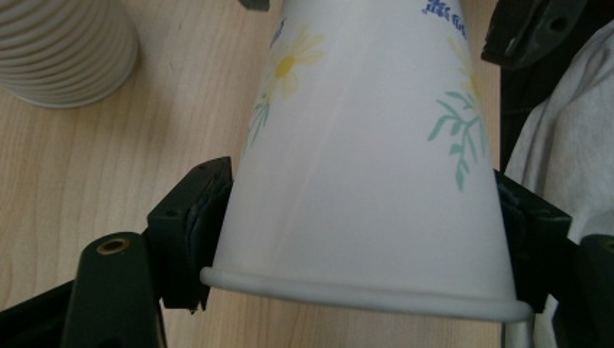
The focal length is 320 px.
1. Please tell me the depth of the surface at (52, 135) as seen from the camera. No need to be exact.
6 inches.
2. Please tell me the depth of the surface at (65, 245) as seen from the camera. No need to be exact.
6 inches.
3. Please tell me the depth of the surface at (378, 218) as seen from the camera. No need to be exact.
2 inches.
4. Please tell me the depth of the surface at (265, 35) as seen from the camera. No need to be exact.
7 inches.
